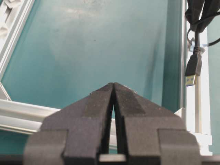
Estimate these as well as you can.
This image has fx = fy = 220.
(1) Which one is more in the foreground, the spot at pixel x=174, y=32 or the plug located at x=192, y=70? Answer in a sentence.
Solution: I'd say the plug located at x=192, y=70.
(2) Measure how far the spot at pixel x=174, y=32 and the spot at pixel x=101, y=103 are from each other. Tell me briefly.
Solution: About 284 mm.
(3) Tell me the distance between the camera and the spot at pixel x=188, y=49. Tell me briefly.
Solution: 296 mm.
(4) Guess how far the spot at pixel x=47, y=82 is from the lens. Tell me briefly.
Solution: About 295 mm.
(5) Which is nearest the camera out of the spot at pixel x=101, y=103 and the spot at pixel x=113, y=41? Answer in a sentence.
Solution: The spot at pixel x=101, y=103 is in front.
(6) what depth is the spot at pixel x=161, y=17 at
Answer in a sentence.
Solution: It's roughly 357 mm from the lens.
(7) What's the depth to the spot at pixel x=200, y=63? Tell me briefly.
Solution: Approximately 253 mm.
